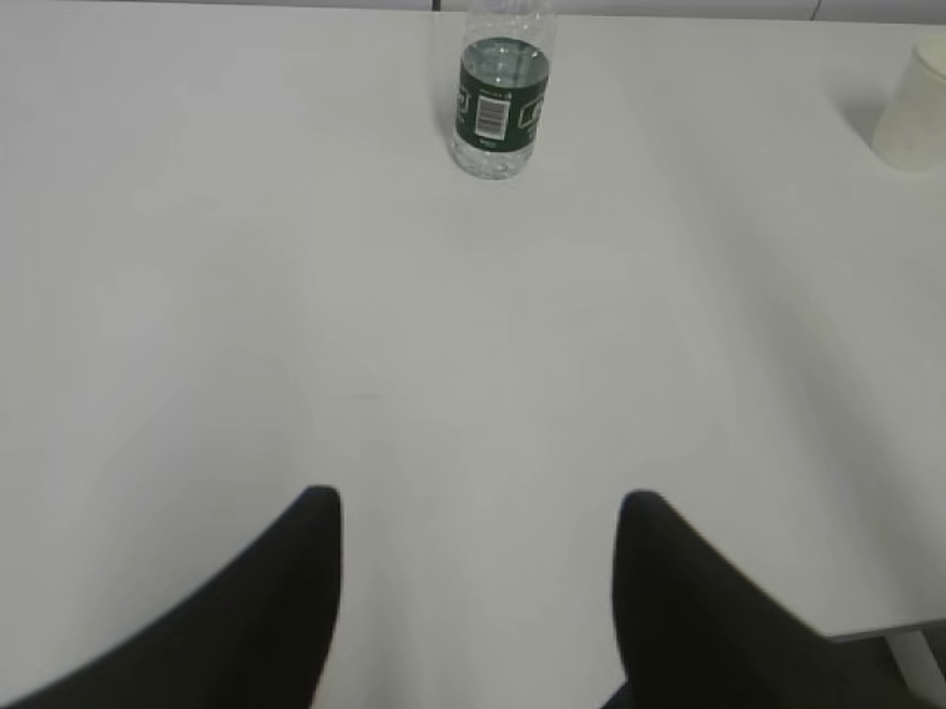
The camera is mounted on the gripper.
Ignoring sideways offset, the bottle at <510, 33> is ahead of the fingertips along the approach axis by 40.4 cm.
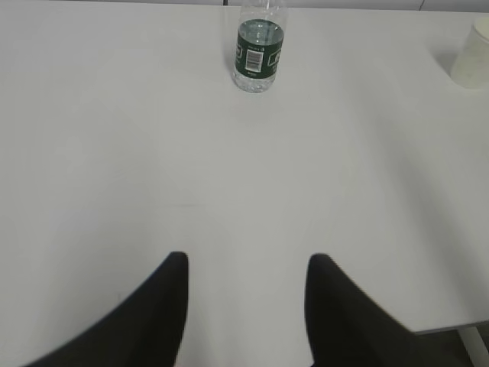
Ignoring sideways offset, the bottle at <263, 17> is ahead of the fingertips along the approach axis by 40.3 cm.
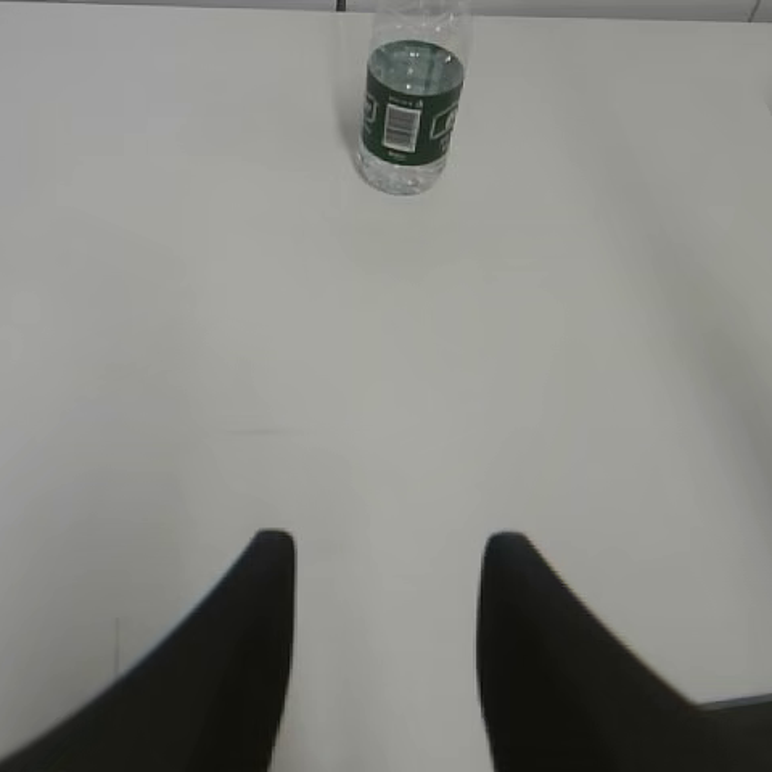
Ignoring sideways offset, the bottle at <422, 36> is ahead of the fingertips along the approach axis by 40.3 cm.
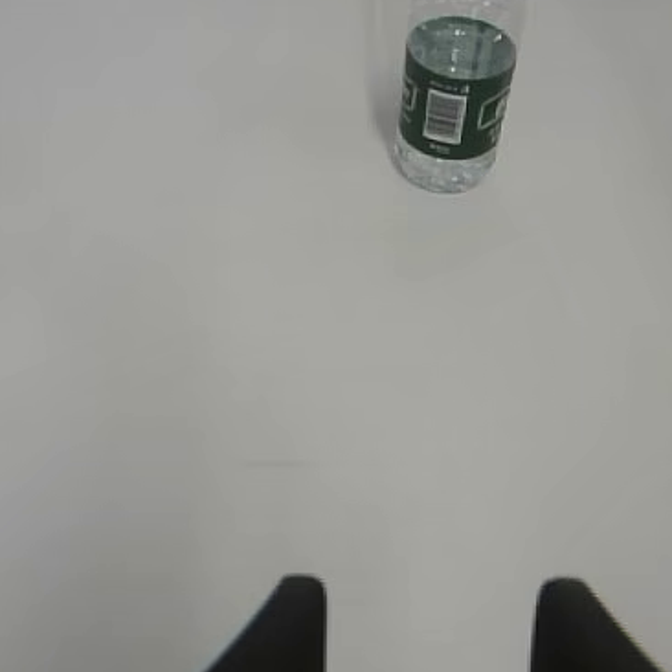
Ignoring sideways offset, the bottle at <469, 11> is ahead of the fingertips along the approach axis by 40.3 cm.
